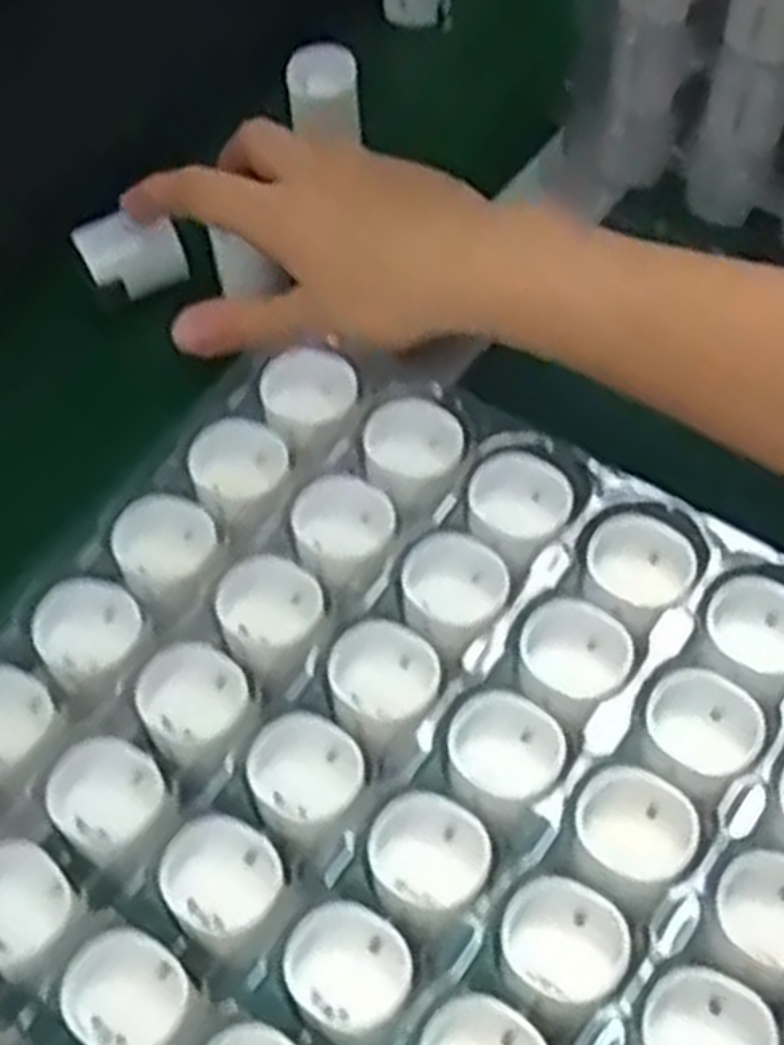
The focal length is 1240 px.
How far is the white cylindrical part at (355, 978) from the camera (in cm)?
30.9
